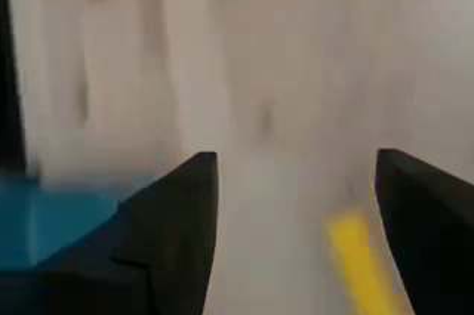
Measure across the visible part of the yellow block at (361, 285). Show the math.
Real size ≈ 2.3 cm
Edges: (348, 291), (386, 275)
Size in the image = √((386 − 348)² + (291 − 275)²) = 41 px
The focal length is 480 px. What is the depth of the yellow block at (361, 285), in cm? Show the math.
Depth = focal length × real size ÷ size in the image = 480 × 2.3 ÷ 41 = 26.9 cm
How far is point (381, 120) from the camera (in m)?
0.279
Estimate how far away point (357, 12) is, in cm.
28.6
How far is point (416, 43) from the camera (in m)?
0.269
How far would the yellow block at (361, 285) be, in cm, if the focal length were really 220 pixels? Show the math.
Depth = focal length × real size ÷ size in the image = 220 × 2.3 ÷ 41 = 12.3 cm
